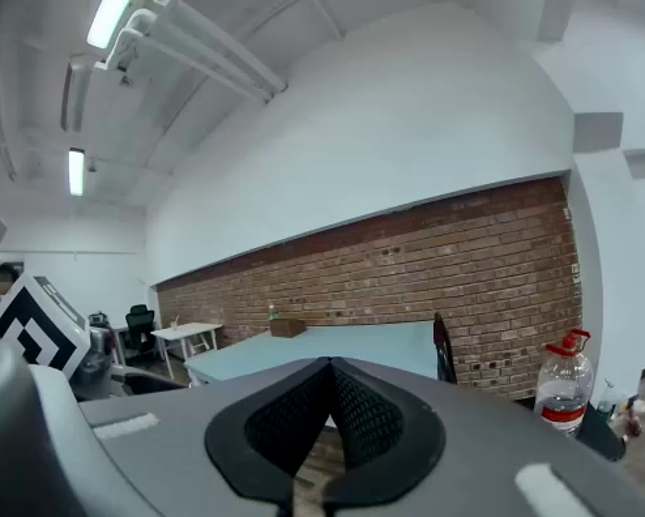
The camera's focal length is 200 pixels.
(1) Compute the depth of the spot at pixel 384,82 in camera coordinates.
Solution: Approx. 0.99 meters
(2) Depth estimate for the spot at pixel 485,186, please.
Solution: Approx. 0.77 meters
(3) Estimate the camera's range to the spot at pixel 311,334.
Solution: Approx. 1.20 meters
(4) Which one is closer to the lens, the spot at pixel 210,188 or the spot at pixel 333,250, in this image?
Solution: The spot at pixel 333,250
(5) is the spot at pixel 270,175 further away than 0.7 meters from cam
(Y/N)
Solution: Y
(6) Is the spot at pixel 179,242 more than 6 meters from where the picture was taken? (Y/N)
Solution: N
(7) how far between the spot at pixel 333,250 and the spot at pixel 179,242
Solution: Approx. 2.27 meters
